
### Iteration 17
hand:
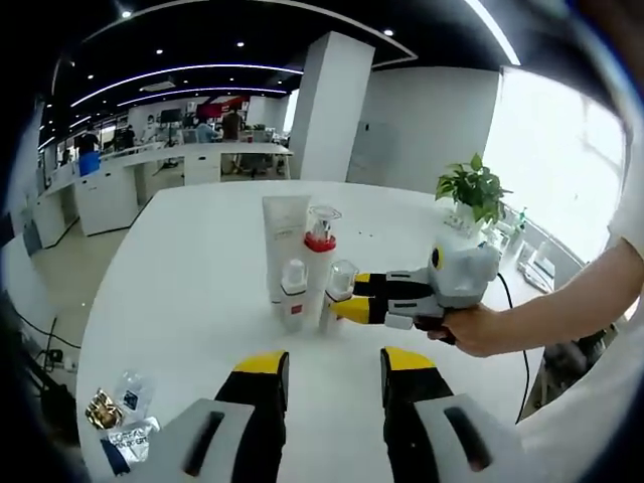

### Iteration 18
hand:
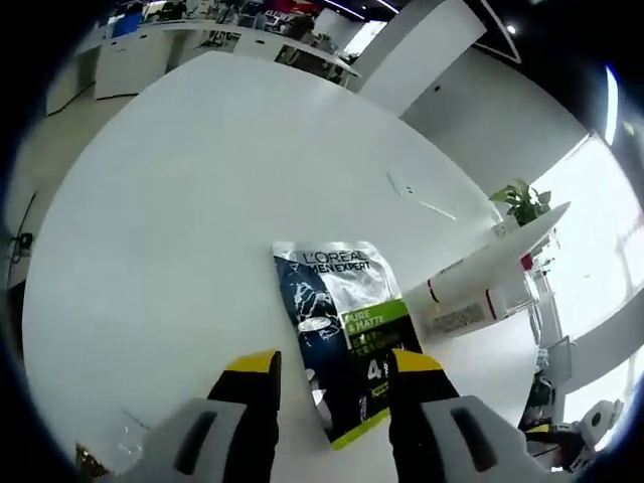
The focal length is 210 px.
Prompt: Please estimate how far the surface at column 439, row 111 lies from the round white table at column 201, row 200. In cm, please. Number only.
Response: 335.5

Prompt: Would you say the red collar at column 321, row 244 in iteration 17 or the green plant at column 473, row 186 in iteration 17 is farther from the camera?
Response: green plant

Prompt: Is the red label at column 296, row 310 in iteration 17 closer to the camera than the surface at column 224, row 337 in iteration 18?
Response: Nope

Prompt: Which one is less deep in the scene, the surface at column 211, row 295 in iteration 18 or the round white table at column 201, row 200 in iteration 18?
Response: surface at column 211, row 295 in iteration 18

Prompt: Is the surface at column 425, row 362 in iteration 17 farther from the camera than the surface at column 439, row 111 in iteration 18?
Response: Nope

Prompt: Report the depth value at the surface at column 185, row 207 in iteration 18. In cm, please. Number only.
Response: 13.6

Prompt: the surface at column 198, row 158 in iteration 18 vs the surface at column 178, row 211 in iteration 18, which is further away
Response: surface at column 198, row 158 in iteration 18

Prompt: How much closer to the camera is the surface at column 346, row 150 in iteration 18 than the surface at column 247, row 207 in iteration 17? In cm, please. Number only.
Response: 31.8

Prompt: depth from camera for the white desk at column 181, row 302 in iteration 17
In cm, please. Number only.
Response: 28.2

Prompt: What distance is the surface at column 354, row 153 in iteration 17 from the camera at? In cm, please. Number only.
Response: 341.4

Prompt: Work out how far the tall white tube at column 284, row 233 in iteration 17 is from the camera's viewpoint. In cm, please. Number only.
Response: 24.4

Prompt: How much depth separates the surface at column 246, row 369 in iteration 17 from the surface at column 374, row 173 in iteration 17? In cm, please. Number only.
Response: 307.1

